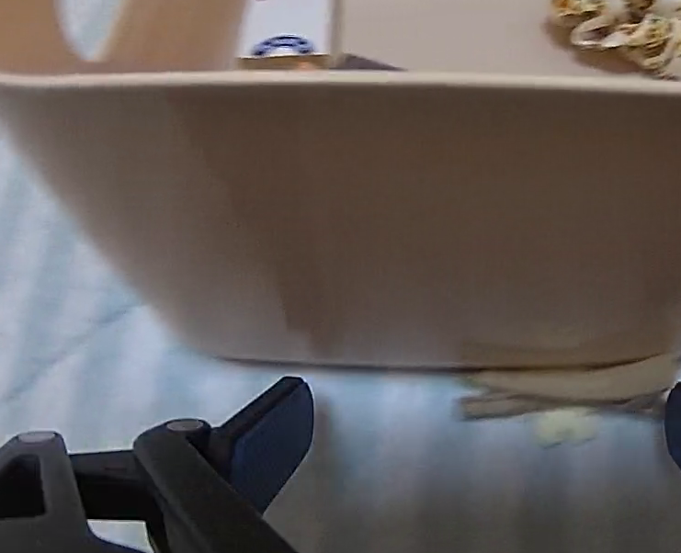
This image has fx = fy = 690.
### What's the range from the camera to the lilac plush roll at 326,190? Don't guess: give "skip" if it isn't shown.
skip

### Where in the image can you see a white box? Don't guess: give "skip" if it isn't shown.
291,13

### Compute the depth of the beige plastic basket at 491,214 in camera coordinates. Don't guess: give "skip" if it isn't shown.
3.8 inches

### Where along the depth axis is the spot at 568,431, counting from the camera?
6.5 inches

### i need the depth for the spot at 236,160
3.5 inches

